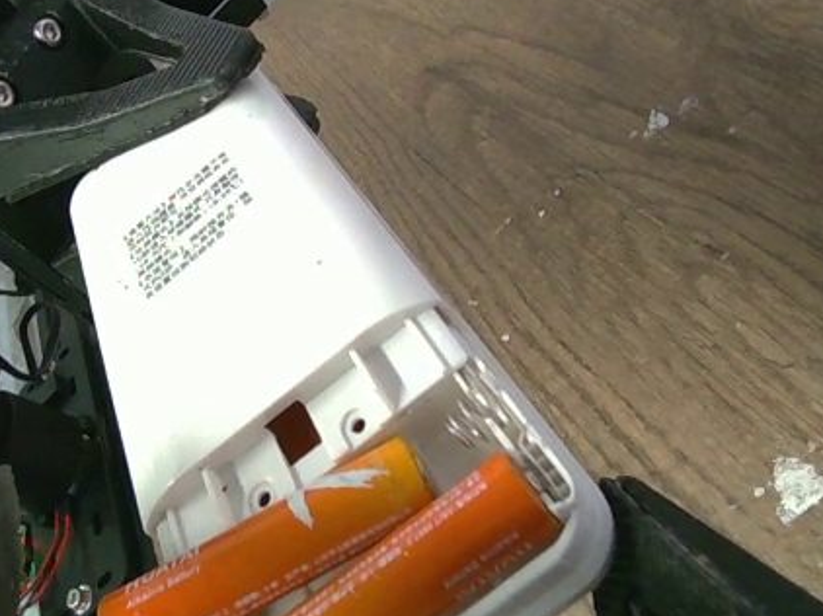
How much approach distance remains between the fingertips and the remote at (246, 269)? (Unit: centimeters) 3.5 centimeters
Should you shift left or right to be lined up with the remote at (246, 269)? left
